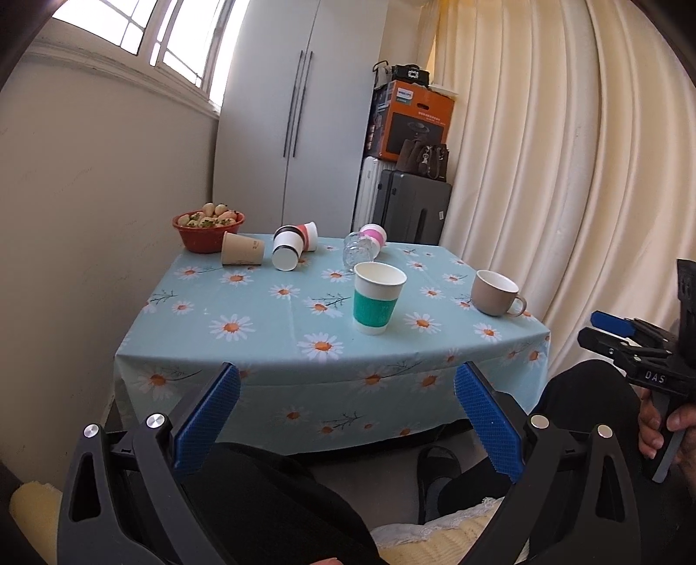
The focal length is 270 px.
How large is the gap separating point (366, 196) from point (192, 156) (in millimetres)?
1115

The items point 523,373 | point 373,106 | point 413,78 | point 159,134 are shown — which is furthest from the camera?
point 373,106

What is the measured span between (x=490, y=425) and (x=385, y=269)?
0.33 m

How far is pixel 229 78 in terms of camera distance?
118.7 cm

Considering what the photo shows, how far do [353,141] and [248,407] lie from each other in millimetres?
1750

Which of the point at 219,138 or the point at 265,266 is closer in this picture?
the point at 265,266

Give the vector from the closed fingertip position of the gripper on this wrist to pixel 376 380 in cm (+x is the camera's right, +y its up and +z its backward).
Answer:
(3.8, -9.4, -23.7)

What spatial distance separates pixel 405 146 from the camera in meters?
1.38

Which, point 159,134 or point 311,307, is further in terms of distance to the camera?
point 159,134

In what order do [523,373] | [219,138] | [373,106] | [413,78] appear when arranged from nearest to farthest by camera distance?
[523,373] < [413,78] < [219,138] < [373,106]

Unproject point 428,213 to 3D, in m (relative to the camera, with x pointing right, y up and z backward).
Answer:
(0.450, 0.443, -1.457)

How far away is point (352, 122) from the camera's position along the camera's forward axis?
5.085 feet

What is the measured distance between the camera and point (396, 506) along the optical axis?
47.2 cm

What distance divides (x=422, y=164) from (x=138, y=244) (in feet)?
4.65

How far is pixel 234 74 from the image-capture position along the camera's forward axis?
117.8 cm

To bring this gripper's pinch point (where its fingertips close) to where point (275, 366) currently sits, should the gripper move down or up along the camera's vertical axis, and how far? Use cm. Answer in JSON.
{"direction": "down", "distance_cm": 5.8}

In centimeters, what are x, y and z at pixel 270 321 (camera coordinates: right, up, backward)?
(-11.6, -4.5, -37.9)

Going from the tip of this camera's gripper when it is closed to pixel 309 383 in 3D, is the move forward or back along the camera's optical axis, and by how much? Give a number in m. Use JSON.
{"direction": "forward", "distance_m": 0.204}

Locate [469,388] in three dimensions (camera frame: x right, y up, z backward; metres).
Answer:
(0.048, -0.040, -0.096)

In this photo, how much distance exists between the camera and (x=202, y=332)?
32.9 centimetres

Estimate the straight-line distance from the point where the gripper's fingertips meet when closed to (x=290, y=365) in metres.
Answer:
0.21

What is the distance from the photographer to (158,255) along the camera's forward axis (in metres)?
0.89

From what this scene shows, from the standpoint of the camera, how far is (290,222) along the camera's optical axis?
179.6 centimetres

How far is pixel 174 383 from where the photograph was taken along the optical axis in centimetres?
28.6

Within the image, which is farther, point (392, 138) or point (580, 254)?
point (392, 138)

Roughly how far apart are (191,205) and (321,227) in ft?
3.02

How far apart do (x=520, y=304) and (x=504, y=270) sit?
65.4 centimetres
